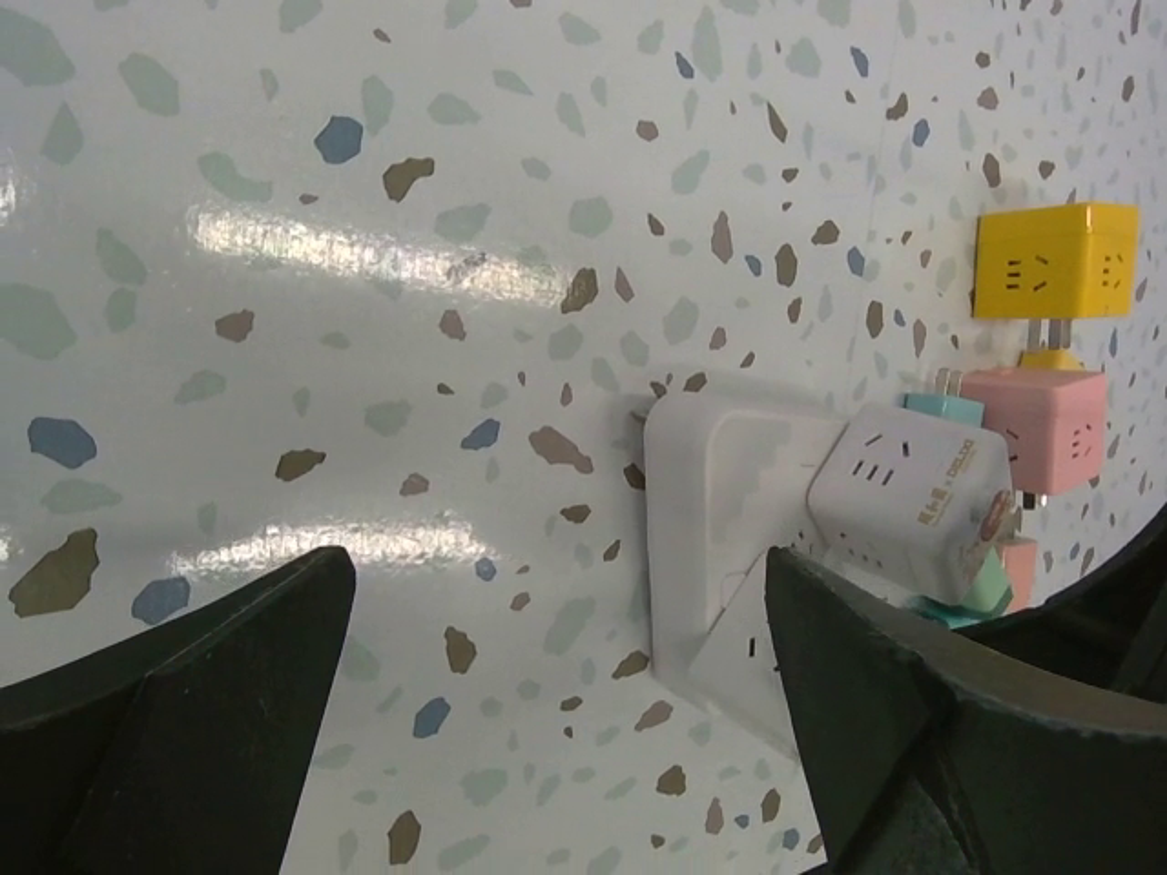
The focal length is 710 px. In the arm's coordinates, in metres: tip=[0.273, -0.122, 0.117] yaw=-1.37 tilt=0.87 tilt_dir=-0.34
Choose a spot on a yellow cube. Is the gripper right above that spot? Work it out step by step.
Yellow cube: pixel (1054, 265)
Where the gripper would land: (399, 481)
Offset right in the picture ≈ 0.334 m
Offset up in the picture ≈ 0.091 m
Picture right, in the arm's axes = (cos(yaw), sin(yaw)) = (cos(-1.37), sin(-1.37)) = (0.199, -0.980)
Picture up, in the arm's axes = (-sin(yaw), cos(yaw)) = (0.980, 0.199)
Move = offset right * picture right + offset up * picture up = 0.334 * (0.199, -0.980) + 0.091 * (0.980, 0.199) = (0.156, -0.309) m
Target = tip + move = (0.273, -0.122) + (0.156, -0.309) = (0.429, -0.431) m
Distance to move = sqrt(0.156^2 + (-0.309)^2) = 0.346 m
Lined up (within 0.02 m)? 0.346 >= 0.02, so no
